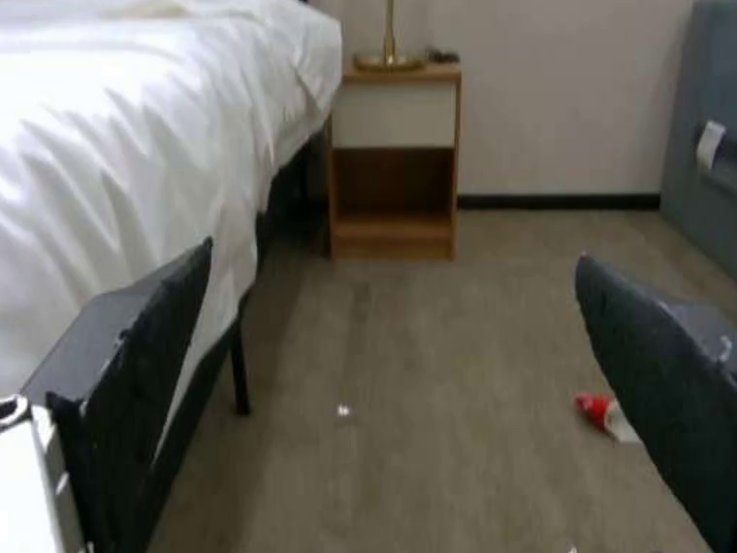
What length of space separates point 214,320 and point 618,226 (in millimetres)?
1643

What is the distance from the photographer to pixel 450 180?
1.547 meters

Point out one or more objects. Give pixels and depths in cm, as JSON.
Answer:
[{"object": "red-and-white packet", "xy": [604, 410], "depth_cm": 92.3}]

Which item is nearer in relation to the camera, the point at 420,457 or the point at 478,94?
the point at 420,457

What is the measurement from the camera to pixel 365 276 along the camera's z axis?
1.456 meters

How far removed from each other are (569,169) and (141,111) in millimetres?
1739

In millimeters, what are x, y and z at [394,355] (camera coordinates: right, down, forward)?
(60, 142, 1141)

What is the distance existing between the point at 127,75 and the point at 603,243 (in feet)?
5.222

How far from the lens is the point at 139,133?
15.31 inches

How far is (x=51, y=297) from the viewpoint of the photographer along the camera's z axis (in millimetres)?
266

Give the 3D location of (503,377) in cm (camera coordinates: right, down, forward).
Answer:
(30.3, 17.1, 107.5)

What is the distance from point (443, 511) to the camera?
79.6 centimetres

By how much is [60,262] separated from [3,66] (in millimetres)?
212

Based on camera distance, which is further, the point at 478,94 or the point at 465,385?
the point at 478,94

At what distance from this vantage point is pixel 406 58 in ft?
4.695

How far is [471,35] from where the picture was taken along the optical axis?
1713 mm

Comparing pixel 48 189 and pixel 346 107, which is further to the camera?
pixel 346 107

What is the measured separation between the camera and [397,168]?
67.58 inches
